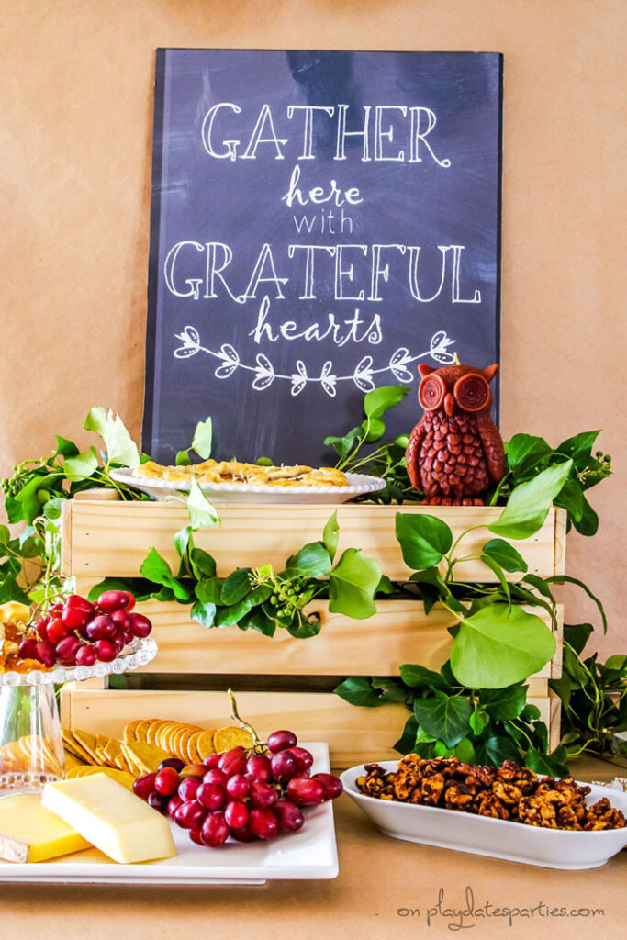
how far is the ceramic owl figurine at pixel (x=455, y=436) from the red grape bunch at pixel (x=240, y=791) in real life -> approximately 391 millimeters
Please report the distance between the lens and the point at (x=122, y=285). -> approximately 1516 millimeters
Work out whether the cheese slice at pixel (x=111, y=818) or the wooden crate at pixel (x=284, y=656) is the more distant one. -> the wooden crate
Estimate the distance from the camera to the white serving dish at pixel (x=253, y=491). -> approximately 1164 millimeters
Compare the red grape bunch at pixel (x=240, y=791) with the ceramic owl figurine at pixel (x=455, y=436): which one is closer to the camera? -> the red grape bunch
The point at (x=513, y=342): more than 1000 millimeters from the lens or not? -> yep
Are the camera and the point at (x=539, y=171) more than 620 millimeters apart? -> yep
